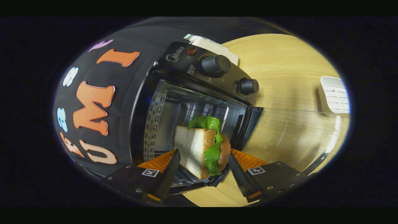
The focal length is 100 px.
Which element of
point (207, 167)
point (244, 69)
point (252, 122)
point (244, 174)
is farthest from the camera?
point (244, 69)

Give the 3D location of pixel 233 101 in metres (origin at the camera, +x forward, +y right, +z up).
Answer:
(0.158, 0.052, 0.027)

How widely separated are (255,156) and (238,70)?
0.597 feet

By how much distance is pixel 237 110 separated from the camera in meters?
0.183

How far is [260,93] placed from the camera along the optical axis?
0.181 meters

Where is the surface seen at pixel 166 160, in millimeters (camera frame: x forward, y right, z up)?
(107, -43, -62)

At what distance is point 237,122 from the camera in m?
0.182

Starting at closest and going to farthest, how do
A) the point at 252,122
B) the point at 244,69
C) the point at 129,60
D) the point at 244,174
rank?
the point at 244,174
the point at 252,122
the point at 244,69
the point at 129,60

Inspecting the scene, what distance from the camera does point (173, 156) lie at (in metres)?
0.126

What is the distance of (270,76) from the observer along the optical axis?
0.526ft

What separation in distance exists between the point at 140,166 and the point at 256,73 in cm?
28.2

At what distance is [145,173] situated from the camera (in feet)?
0.218

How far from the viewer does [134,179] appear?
51 mm

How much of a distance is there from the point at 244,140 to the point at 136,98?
0.608 feet

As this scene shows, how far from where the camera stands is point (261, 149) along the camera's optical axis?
0.517 feet

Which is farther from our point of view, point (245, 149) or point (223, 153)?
point (245, 149)

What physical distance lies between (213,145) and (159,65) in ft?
0.400

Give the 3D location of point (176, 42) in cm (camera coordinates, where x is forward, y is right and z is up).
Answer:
(8.0, -2.8, 9.3)

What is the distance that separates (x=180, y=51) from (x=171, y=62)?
2.0 cm

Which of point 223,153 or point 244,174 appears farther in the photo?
point 223,153

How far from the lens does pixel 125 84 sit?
0.426m

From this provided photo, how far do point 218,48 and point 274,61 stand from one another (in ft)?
0.453

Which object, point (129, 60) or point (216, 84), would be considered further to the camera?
point (129, 60)
